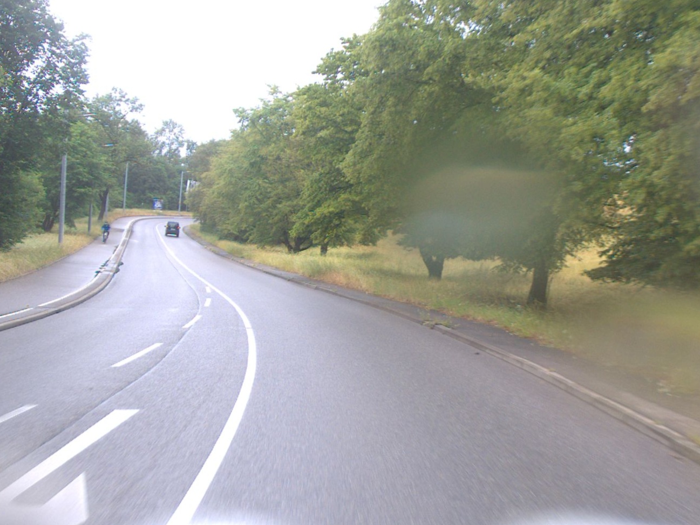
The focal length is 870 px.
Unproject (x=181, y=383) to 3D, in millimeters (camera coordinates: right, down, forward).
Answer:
(-2023, 1390, 10581)

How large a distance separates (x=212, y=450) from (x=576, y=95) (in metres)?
10.8

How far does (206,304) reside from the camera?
973 inches

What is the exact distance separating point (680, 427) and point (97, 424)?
5211mm

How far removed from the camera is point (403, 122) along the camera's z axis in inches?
984

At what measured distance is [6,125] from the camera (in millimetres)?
43479

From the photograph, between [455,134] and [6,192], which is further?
[6,192]

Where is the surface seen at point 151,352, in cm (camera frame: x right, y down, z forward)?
(-310, 134, 1376)

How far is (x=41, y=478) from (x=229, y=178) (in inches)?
2514

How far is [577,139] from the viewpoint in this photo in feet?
45.3

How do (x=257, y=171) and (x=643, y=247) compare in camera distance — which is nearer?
(x=643, y=247)

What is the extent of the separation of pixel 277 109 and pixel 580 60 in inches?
2141

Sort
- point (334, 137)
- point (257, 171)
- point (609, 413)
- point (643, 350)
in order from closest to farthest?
1. point (609, 413)
2. point (643, 350)
3. point (334, 137)
4. point (257, 171)

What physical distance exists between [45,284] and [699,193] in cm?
2235

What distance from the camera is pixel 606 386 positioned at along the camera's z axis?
9.97 metres

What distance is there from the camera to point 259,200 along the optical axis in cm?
7085

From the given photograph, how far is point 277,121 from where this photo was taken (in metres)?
68.5

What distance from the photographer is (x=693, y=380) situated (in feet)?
31.9

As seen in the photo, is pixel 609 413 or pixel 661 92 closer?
pixel 609 413

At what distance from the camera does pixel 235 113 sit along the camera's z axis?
71195mm

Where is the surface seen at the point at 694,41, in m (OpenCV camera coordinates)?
(5.07, -3.09, 12.60)

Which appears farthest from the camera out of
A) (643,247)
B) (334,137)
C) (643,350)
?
(334,137)

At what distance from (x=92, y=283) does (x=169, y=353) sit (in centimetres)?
1986
